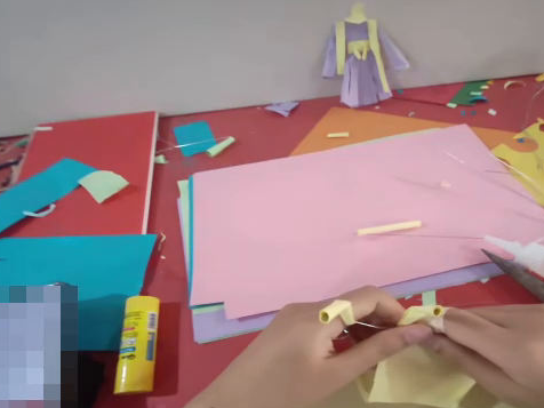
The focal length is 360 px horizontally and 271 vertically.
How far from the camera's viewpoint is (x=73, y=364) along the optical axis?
0.25m

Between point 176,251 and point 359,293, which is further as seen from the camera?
point 176,251

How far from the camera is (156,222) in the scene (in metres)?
0.40

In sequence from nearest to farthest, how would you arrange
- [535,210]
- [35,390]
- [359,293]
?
[359,293], [35,390], [535,210]

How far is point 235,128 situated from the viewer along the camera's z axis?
49.4cm

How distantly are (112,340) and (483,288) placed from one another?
0.31m

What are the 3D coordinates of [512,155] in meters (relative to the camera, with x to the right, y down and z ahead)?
(0.237, -0.064, 0.352)

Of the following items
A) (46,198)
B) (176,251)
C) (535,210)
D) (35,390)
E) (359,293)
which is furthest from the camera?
(46,198)

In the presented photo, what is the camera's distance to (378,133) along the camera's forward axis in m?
0.42

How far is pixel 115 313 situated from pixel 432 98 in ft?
1.49

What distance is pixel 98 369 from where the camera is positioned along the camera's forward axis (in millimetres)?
276

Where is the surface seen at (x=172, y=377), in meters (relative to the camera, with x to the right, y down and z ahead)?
(-0.079, 0.175, 0.256)

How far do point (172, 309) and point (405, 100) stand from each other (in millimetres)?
402

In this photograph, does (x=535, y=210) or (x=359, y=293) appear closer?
(x=359, y=293)

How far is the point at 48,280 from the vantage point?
1.154ft

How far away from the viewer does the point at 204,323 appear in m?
0.28

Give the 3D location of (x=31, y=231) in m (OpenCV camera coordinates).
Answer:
(-0.237, 0.044, 0.408)

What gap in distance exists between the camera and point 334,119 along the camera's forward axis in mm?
458

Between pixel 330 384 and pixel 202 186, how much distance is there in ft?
1.03

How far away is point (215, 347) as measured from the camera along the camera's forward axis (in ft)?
0.87

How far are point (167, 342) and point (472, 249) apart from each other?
272 millimetres

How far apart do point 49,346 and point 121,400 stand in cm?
7.5
